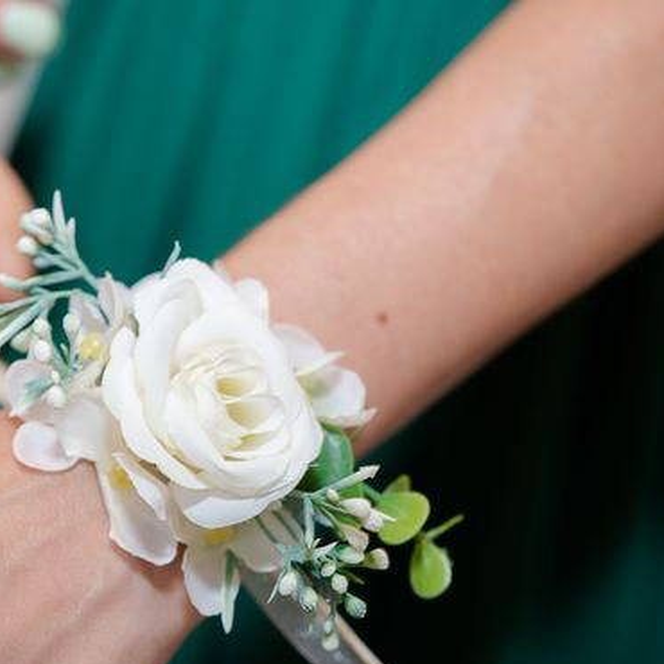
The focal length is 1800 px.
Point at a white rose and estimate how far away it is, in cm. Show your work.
Pixel: (209, 393)
Edge pixels: (166, 271), (255, 515)
Size in pixels = √((255 - 166)² + (515 - 271)²) = 260 px
Actual size ≈ 5.0 cm
Distance from the camera = focal length × actual size / size in pixels = 1800 × 5.0 / 260 = 34.6 cm
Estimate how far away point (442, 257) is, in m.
0.411
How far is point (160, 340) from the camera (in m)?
0.342
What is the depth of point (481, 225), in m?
0.414
